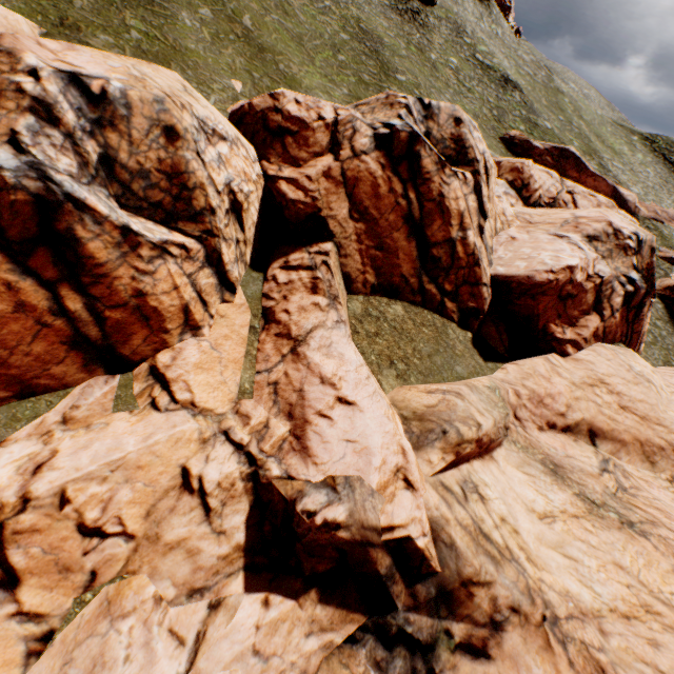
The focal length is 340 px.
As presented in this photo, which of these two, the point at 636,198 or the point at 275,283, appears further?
the point at 636,198

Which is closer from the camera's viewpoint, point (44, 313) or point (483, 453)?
point (44, 313)

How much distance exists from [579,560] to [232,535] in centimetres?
1171

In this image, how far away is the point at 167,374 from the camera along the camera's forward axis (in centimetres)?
1190

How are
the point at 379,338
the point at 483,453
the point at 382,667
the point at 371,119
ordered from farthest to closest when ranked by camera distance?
the point at 371,119 > the point at 379,338 > the point at 483,453 > the point at 382,667

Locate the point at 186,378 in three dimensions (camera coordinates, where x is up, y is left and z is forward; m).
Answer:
(-1.48, 5.34, 11.98)

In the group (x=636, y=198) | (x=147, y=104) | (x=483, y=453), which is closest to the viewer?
(x=147, y=104)

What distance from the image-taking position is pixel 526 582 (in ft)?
34.2

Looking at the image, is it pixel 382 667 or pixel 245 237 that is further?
pixel 245 237

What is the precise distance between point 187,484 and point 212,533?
1.61 m

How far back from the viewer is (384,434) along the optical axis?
11.9 m

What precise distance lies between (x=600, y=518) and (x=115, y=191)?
21192 millimetres

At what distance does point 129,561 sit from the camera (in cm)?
925

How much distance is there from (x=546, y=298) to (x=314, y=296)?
13.6 m

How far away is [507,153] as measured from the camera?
36.8 m

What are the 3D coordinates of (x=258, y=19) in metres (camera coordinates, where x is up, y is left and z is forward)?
(25.31, 6.25, 26.86)

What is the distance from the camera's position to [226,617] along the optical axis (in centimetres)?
888

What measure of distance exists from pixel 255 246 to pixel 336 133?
719 centimetres

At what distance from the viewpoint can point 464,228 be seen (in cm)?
1873

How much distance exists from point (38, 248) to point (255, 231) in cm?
862

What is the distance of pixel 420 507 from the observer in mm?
10773

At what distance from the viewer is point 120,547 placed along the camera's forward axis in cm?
912

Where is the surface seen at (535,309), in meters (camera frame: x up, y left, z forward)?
(1.62, -11.54, 19.59)
